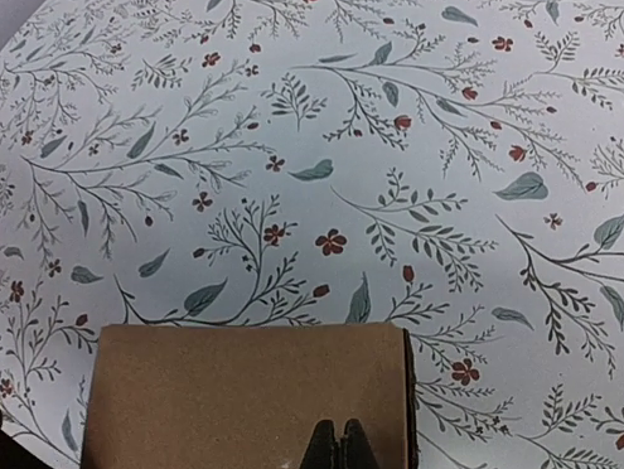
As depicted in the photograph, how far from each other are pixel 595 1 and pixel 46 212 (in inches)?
20.01

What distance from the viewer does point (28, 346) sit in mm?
268

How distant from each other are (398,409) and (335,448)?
3.9 centimetres

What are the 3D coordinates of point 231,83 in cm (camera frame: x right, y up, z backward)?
(-6.4, 11.7, -31.7)

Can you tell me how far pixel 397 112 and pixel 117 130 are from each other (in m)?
0.226

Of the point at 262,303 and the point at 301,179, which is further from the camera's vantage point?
the point at 301,179

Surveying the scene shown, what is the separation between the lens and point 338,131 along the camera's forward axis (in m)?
0.279

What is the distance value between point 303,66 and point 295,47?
0.080 ft

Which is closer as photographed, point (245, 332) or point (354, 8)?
point (245, 332)

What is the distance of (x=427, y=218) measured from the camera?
0.797 ft

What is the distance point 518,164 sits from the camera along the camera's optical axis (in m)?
0.242

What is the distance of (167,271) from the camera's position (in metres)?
0.266

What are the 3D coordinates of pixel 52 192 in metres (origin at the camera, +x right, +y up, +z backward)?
(-0.221, 0.033, -0.319)

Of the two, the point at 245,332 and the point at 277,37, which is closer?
the point at 245,332

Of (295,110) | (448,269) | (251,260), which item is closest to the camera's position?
(448,269)

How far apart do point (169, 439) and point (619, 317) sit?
0.230 meters

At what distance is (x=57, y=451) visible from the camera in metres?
0.233

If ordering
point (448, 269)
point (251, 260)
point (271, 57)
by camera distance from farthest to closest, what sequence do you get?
1. point (271, 57)
2. point (251, 260)
3. point (448, 269)

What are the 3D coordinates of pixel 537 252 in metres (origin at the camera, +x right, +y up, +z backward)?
(0.127, -0.011, -0.220)

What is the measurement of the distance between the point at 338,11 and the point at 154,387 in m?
0.317

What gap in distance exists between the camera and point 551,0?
0.290m

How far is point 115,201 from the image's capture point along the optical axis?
298 mm

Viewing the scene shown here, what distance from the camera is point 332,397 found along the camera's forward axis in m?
0.119
